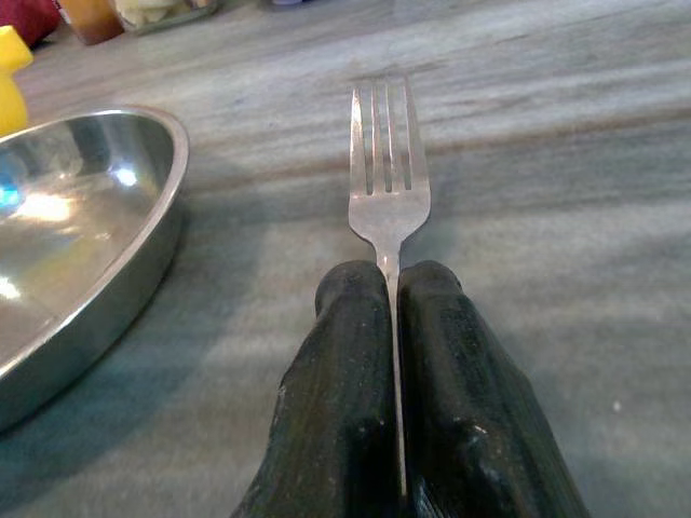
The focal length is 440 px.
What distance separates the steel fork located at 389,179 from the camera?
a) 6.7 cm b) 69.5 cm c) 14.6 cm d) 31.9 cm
c
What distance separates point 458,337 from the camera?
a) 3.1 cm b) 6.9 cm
b
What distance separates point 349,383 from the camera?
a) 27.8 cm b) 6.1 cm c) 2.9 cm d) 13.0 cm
b
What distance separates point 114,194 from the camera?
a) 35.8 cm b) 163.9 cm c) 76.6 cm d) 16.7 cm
d
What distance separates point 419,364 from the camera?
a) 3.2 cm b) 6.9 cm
b
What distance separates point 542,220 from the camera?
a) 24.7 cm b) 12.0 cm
b
